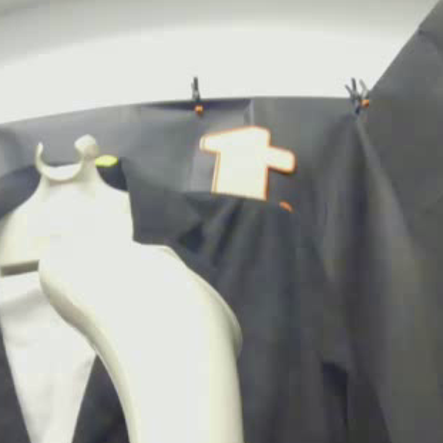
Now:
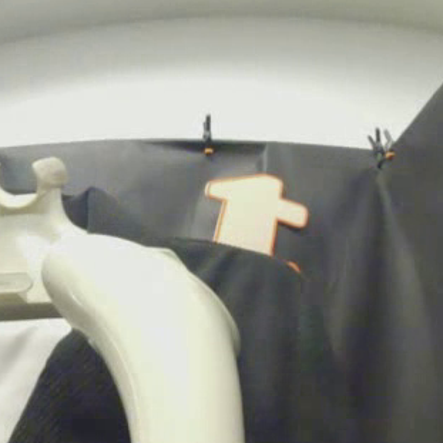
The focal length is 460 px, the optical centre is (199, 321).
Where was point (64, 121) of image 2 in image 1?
[59, 92]
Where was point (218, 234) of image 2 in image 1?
[216, 183]
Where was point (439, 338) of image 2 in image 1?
[423, 265]
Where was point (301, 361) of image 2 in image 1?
[299, 278]
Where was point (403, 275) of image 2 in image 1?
[387, 210]
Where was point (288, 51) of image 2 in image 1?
[262, 7]
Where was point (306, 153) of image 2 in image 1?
[289, 104]
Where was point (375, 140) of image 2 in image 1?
[352, 89]
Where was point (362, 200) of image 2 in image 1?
[343, 143]
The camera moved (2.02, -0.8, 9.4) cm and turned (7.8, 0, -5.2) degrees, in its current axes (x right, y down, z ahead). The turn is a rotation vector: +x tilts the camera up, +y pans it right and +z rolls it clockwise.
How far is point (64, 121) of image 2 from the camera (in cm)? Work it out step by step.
Same point in image 1: (59, 92)
Lens distortion: too large to triangulate
Estimated depth ≈ 106.0 cm
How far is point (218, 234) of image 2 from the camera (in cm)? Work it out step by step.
Same point in image 1: (216, 183)
Lens distortion: too large to triangulate
Estimated depth ≈ 84.5 cm
